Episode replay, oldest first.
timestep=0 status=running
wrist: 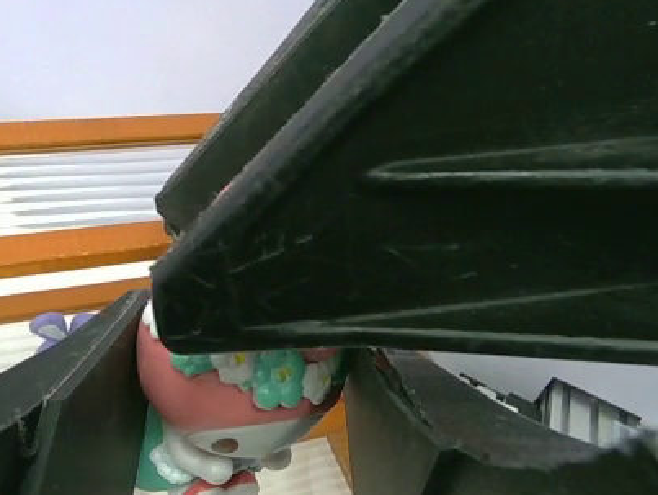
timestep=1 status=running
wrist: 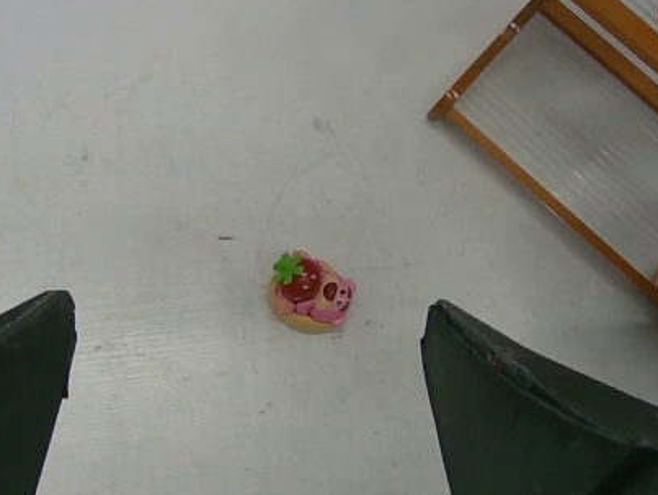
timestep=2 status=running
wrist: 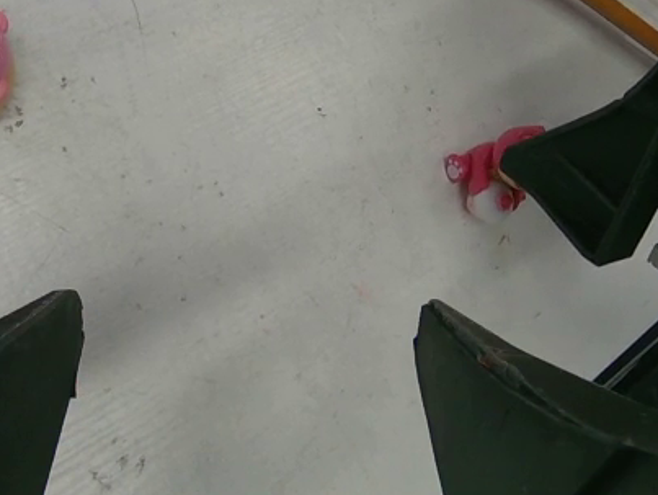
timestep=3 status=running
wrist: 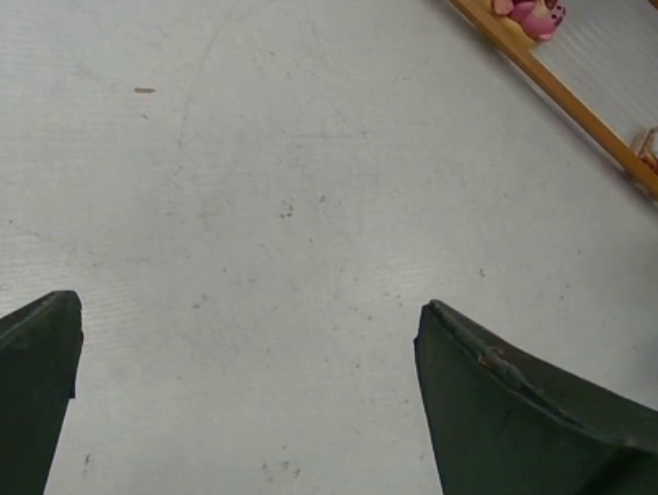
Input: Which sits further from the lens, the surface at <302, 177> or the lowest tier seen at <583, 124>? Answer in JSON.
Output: {"estimate": "lowest tier seen at <583, 124>"}
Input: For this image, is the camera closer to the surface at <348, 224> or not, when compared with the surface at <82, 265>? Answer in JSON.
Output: {"estimate": false}
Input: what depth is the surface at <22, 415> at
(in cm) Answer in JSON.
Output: {"estimate_cm": 10.9}
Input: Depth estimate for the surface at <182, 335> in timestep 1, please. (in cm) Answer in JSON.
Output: {"estimate_cm": 45.9}
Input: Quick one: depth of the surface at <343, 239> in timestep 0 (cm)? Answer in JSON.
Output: {"estimate_cm": 7.9}
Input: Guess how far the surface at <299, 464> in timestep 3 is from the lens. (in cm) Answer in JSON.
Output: {"estimate_cm": 36.0}
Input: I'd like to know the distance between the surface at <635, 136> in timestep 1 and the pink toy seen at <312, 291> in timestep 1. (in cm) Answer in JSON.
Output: {"estimate_cm": 36.9}
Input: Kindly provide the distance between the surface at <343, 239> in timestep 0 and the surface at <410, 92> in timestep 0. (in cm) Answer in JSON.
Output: {"estimate_cm": 1.9}
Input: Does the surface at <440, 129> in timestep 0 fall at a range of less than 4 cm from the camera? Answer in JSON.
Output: {"estimate": false}
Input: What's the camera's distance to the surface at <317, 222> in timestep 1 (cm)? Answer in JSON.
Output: {"estimate_cm": 51.4}
